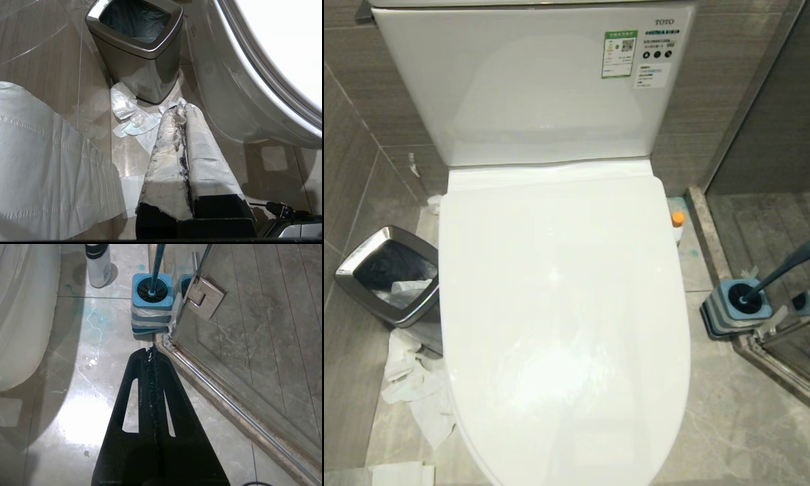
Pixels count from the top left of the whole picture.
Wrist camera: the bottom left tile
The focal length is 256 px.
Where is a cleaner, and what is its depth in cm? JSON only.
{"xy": [97, 259], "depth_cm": 71.9}
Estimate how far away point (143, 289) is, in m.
0.64
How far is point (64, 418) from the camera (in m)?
0.68
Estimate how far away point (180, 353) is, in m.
0.68
